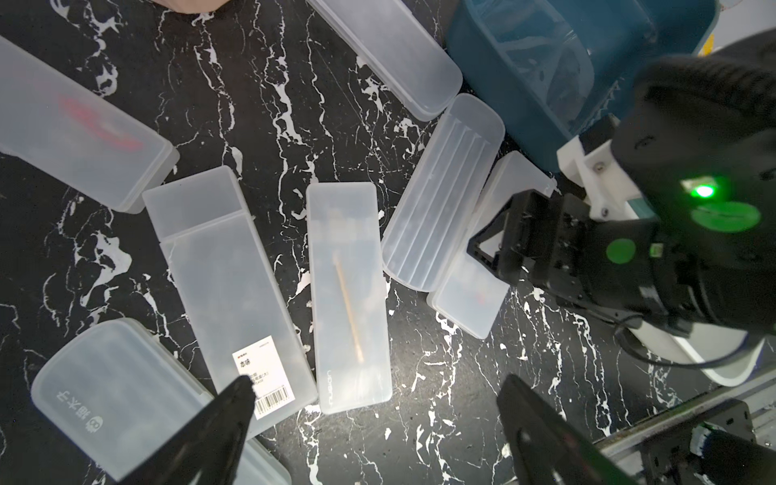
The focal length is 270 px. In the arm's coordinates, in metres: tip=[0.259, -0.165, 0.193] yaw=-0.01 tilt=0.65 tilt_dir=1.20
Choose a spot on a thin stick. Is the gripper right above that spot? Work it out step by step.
Thin stick: pixel (348, 294)
Spot straight below the gripper: (333, 319)
Gap right in the image ≈ 0.014 m
Gap up in the image ≈ 0.021 m
Image right, in the arm's axes = (cos(yaw), sin(yaw)) = (cos(-0.01), sin(-0.01)) = (1.000, -0.010)
Image up, in the arm's axes = (-sin(yaw), cos(yaw)) = (0.010, 1.000)
Move = gap right × image right + gap up × image up = 0.014 × (1.000, -0.010) + 0.021 × (0.010, 1.000) = (0.014, 0.021) m
Goal = tip + move = (0.259, -0.165) + (0.014, 0.021) = (0.273, -0.144) m
Distance to move = √(0.014² + 0.021²) = 0.025 m
Lined up (within 0.02 m)? 0.025 ≥ 0.02, so no
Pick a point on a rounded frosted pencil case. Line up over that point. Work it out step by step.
Rounded frosted pencil case: pixel (117, 390)
Spot straight below the gripper: (333, 319)
Gap right in the image ≈ -0.165 m
Gap up in the image ≈ -0.046 m
Image right, in the arm's axes = (cos(yaw), sin(yaw)) = (cos(-0.01), sin(-0.01)) = (1.000, -0.010)
Image up, in the arm's axes = (-sin(yaw), cos(yaw)) = (0.010, 1.000)
Move = gap right × image right + gap up × image up = -0.165 × (1.000, -0.010) + (-0.046) × (0.010, 1.000) = (-0.165, -0.044) m
Goal = tip + move = (0.259, -0.165) + (-0.165, -0.044) = (0.094, -0.209) m
Distance to move = √((-0.165)² + (-0.044)²) = 0.171 m
Lined up before the move (within 0.02 m)? 0.171 ≥ 0.02, so no
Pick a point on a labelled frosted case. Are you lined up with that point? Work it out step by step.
Labelled frosted case: pixel (235, 294)
Spot straight below the gripper: (333, 319)
Gap right in the image ≈ -0.083 m
Gap up in the image ≈ 0.023 m
Image right, in the arm's axes = (cos(yaw), sin(yaw)) = (cos(-0.01), sin(-0.01)) = (1.000, -0.010)
Image up, in the arm's axes = (-sin(yaw), cos(yaw)) = (0.010, 1.000)
Move = gap right × image right + gap up × image up = -0.083 × (1.000, -0.010) + 0.023 × (0.010, 1.000) = (-0.083, 0.024) m
Goal = tip + move = (0.259, -0.165) + (-0.083, 0.024) = (0.176, -0.141) m
Distance to move = √((-0.083)² + 0.024²) = 0.086 m
Lined up (within 0.02 m)? 0.086 ≥ 0.02, so no
